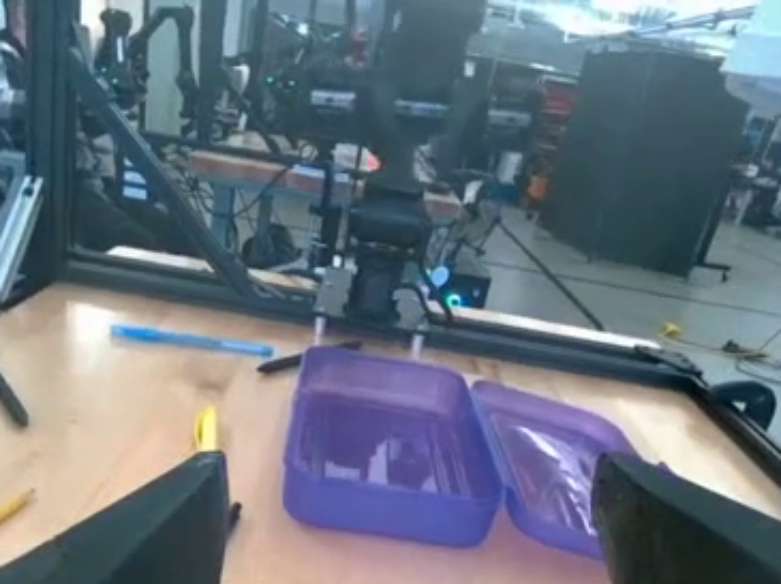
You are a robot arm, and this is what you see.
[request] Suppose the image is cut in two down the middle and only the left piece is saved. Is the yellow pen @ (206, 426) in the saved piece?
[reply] Yes
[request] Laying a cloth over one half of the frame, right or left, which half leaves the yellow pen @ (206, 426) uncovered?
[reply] Right
